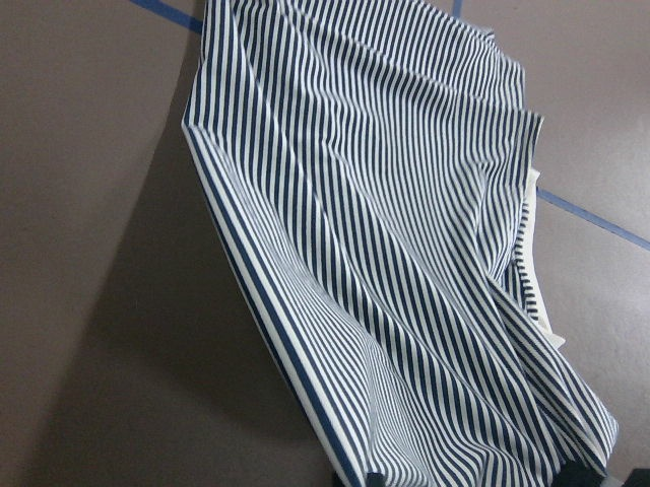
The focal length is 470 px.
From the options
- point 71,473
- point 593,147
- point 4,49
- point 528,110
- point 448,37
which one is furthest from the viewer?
point 593,147

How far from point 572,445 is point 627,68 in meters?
0.515

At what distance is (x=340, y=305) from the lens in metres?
0.333

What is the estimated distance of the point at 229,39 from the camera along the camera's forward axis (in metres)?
0.364

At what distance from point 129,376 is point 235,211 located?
128 millimetres

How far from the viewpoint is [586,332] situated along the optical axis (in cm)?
49.0

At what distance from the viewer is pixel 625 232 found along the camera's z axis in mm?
556

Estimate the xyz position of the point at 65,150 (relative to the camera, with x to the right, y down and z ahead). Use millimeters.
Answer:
(-174, -64, 316)

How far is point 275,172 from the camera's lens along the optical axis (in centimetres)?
35.5

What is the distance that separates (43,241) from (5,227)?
0.89 inches

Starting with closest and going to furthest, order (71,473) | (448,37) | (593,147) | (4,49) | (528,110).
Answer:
1. (71,473)
2. (4,49)
3. (448,37)
4. (528,110)
5. (593,147)

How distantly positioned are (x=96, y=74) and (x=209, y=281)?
0.543 feet

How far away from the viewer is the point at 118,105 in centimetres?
33.4

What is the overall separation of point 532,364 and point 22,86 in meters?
0.421

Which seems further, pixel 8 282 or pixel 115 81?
pixel 115 81

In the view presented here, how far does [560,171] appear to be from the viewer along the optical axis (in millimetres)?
529

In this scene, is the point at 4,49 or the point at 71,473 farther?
the point at 4,49

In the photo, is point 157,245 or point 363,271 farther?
point 363,271

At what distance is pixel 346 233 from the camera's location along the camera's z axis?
360mm

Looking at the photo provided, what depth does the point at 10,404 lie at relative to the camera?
28.6 cm

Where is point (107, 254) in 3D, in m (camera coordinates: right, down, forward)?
(-0.147, 0.005, 0.317)

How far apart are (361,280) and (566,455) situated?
0.201m

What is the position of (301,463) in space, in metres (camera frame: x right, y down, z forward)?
(-0.017, 0.155, 0.338)
